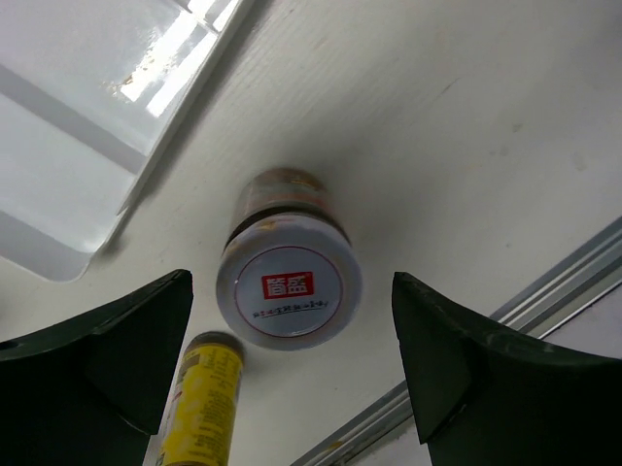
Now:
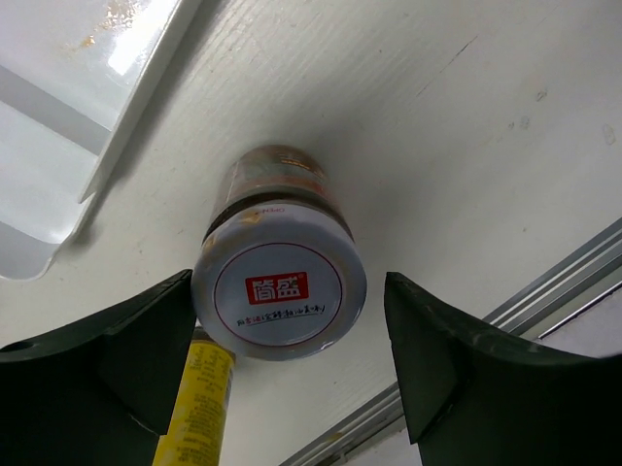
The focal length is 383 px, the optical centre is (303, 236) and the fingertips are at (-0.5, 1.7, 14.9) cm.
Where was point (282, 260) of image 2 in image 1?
[292, 261]
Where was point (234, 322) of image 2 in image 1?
[251, 315]
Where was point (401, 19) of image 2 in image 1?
[395, 62]
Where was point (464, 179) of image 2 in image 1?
[451, 199]
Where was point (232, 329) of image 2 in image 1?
[249, 321]
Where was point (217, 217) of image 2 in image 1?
[237, 227]
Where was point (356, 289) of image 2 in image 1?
[354, 287]
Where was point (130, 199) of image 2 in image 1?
[156, 214]
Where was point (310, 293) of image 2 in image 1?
[315, 290]
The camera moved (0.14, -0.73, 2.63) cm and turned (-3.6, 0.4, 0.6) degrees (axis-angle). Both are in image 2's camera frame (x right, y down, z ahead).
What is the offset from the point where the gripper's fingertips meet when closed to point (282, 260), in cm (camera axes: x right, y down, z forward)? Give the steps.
Same point in image 1: (292, 261)
Lens distortion: small
Corrected for the turn = (292, 261) rotated by (3.6, -0.4, -0.6) degrees = (289, 237)
Shift in y = 237 − 260 = -23 px
Pixels from centre = 237 − 236 = 1 px
Depth = (focal length × move down − pixels from centre × move ahead) ÷ shift = (383 × (-0.73) − 1 × 2.63) ÷ (-23) = (-279.59 − 2.63) ÷ (-23) = -282.22 ÷ (-23) = 12.3 cm
Right of the camera = (x − centre x) × depth ÷ focal length = (282 − 303) × 12.3 ÷ 383 = -0.7 cm
Down from the camera = (y − centre y) × depth ÷ focal length = (260 − 236) × 12.3 ÷ 383 = 0.8 cm
Offset = (right, down, depth) − fingertips = (-0.7, 0.8, 12.3) − (-0.5, 1.7, 14.9) = (-0.2, -0.9, -2.6) cm
Would the fingertips close on that exact spot? no
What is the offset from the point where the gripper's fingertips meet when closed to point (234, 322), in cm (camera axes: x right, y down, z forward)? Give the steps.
Same point in image 1: (251, 315)
Lens distortion: small
Corrected for the turn = (251, 315) rotated by (3.6, -0.4, -0.6) degrees = (250, 291)
Shift in y = 291 − 322 = -31 px
Pixels from centre = 291 − 236 = 55 px
Depth = (focal length × move down − pixels from centre × move ahead) ÷ shift = (383 × (-0.73) − 55 × 2.63) ÷ (-31) = (-279.59 − 144.65) ÷ (-31) = -424.24 ÷ (-31) = 13.7 cm
Right of the camera = (x − centre x) × depth ÷ focal length = (234 − 303) × 13.7 ÷ 383 = -2.5 cm
Down from the camera = (y − centre y) × depth ÷ focal length = (322 − 236) × 13.7 ÷ 383 = 3.1 cm
Offset = (right, down, depth) − fingertips = (-2.5, 3.1, 13.7) − (-0.5, 1.7, 14.9) = (-2.0, 1.4, -1.2) cm
Would the fingertips close on that exact spot? yes
